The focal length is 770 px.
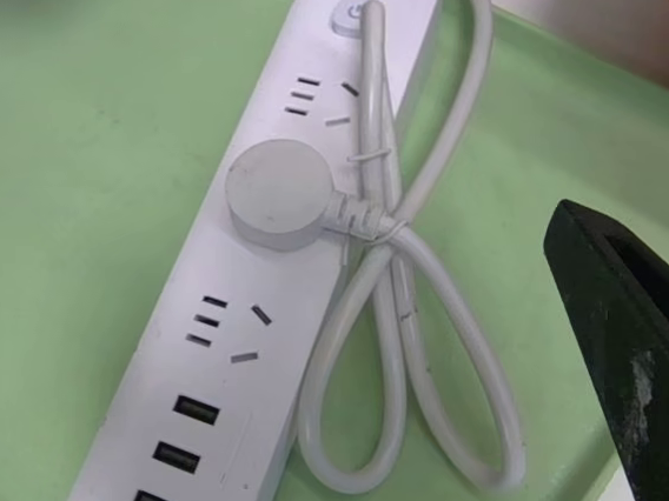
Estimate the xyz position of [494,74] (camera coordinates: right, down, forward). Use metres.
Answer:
(0.057, -0.066, 0.303)

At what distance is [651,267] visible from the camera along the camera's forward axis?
0.107 meters

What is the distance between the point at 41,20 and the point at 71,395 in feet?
0.561

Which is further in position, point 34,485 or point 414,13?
point 414,13

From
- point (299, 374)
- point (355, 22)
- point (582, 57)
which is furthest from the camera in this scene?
point (582, 57)

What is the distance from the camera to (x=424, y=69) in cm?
28.8

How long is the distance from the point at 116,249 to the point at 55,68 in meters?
0.092

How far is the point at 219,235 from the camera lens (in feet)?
0.762

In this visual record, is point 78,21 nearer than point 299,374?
No

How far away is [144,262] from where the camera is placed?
0.861ft

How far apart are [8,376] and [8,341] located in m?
0.013

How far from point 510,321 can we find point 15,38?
229mm

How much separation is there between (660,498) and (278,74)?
197 millimetres

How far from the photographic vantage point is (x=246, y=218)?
219 millimetres

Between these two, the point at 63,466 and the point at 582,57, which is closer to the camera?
the point at 63,466

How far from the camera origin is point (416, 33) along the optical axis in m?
0.270

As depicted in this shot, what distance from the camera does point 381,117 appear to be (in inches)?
9.60

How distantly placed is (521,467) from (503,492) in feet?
0.055

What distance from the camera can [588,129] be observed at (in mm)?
292

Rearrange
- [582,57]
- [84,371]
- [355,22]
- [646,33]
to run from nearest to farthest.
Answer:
[84,371] < [355,22] < [582,57] < [646,33]

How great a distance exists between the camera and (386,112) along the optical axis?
245 millimetres

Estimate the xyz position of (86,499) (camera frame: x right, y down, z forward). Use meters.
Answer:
(-0.066, 0.067, 0.196)

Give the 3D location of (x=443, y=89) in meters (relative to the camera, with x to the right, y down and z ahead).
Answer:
(0.039, -0.060, 0.299)
